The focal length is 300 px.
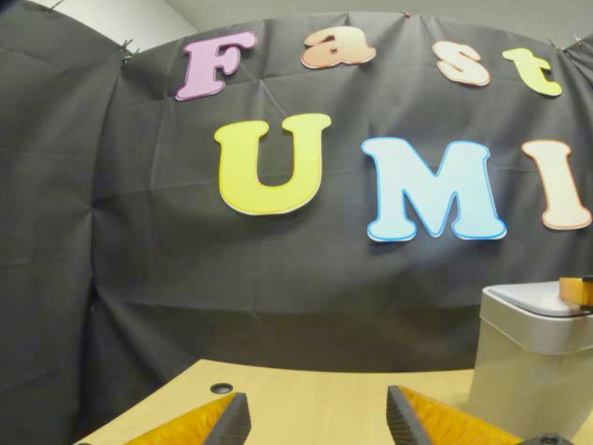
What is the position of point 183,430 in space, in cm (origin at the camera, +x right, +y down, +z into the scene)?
(-4.9, 9.2, 8.6)

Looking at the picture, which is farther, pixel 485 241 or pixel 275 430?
pixel 485 241

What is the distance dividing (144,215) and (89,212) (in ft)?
0.873

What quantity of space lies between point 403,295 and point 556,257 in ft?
1.628

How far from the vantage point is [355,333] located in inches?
29.06

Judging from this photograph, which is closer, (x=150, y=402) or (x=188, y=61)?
(x=150, y=402)

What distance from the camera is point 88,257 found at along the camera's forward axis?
2.936 ft

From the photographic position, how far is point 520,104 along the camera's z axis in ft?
2.252

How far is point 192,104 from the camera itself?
3.083 feet

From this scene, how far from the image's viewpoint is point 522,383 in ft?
0.833

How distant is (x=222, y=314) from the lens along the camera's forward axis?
0.826 m

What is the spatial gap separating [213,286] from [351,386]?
1.660 ft

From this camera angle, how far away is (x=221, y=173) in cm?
87.5

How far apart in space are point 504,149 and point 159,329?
1.260m

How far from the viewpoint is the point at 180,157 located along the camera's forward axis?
91.6 cm

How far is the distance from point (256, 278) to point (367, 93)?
2.425 ft

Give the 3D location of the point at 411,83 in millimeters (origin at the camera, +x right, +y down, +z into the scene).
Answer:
(359, -532, 831)

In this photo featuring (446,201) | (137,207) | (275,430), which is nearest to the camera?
(275,430)

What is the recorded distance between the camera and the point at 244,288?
32.21 inches

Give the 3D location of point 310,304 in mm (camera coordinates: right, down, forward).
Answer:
(35, 250, 773)

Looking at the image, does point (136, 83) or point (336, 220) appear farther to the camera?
point (136, 83)

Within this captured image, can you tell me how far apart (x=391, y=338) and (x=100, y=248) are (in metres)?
1.021

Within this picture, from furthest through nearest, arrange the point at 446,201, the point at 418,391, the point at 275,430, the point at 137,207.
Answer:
the point at 137,207, the point at 446,201, the point at 418,391, the point at 275,430
